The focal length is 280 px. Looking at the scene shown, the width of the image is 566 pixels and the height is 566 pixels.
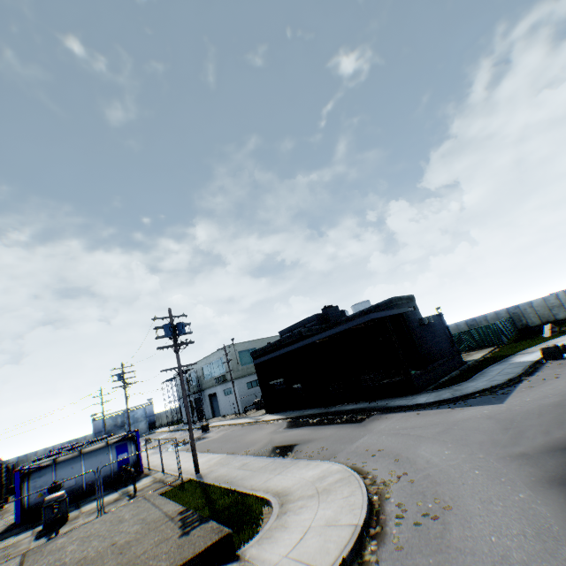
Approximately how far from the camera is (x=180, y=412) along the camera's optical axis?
5678 centimetres

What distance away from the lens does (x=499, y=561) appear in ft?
16.4

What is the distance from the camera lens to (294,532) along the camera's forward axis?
738 cm

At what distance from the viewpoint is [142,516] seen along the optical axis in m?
10.4

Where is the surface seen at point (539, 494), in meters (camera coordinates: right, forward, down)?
(5.73, 6.32, 4.73)

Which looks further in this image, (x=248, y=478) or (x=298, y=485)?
(x=248, y=478)

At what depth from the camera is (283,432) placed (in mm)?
20766

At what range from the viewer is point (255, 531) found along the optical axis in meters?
8.05

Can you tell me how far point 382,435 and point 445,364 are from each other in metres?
12.5

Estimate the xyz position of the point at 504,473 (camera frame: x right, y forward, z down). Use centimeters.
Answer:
(588, 751, 506)

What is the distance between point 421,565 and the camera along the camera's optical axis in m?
5.40

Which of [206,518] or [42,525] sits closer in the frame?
[206,518]

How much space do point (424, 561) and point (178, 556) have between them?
5.66 meters

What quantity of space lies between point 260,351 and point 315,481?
22691 millimetres

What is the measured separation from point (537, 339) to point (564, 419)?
2339cm

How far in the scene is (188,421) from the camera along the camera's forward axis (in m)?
16.8

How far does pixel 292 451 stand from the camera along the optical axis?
50.6ft

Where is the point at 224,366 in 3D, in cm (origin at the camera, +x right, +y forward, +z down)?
(-923, 4444, 1312)

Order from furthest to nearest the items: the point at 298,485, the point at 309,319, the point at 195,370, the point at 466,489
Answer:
the point at 195,370
the point at 309,319
the point at 298,485
the point at 466,489

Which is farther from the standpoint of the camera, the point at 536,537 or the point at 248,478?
the point at 248,478

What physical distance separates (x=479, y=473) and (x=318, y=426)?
1266 centimetres

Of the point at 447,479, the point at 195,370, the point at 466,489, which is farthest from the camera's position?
the point at 195,370

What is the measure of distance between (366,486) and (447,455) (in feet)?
9.78
